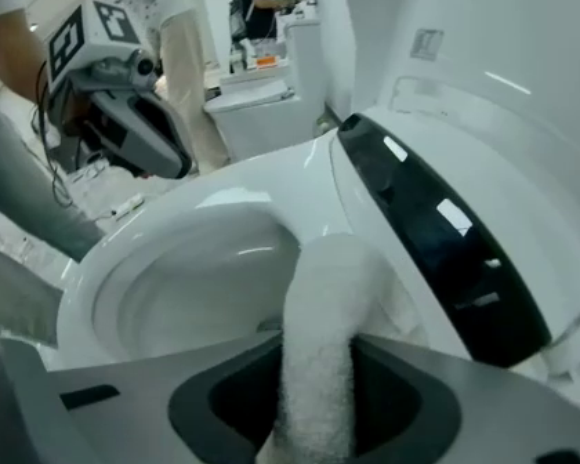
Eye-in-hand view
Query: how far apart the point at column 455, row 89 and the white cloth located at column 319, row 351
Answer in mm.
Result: I'd say 249 mm.
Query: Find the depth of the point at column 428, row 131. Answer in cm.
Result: 16.6 cm or so.
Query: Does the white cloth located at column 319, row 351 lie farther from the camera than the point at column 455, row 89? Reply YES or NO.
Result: NO
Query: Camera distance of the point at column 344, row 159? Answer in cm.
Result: Maybe 22.0 cm.
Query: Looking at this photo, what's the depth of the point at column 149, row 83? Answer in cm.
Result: 17.3 cm.
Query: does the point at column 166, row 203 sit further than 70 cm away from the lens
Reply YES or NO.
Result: NO
